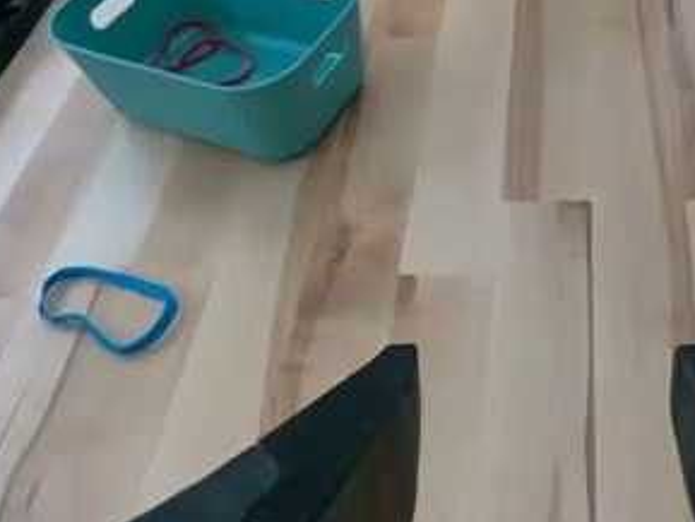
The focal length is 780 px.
depth from camera for point <612, 436>
(A) 0.29 m
(B) 0.49 m
(C) 0.83 m
(D) 0.17 m
(A) 0.29 m
camera to point <357, 179> distance pls
(A) 0.40 m
(B) 0.28 m
(A) 0.40 m
What distance separates point <650, 501> from the camera?
(A) 0.41 m
(B) 0.62 m
(C) 0.95 m
(D) 0.27 m
(D) 0.27 m
Give me the depth of point <138, 171>.
(A) 0.18 m
(B) 0.68 m
(C) 0.44 m
(D) 0.28 m
(C) 0.44 m
please estimate depth for point <349, 246>
(A) 0.21 m
(B) 0.37 m
(C) 0.12 m
(B) 0.37 m
What's the depth to point <239, 256>?
(A) 0.24 m
(B) 0.38 m
(B) 0.38 m
How far does the camera sit from point <669, 511>?
(A) 0.16 m
(B) 0.27 m
(B) 0.27 m
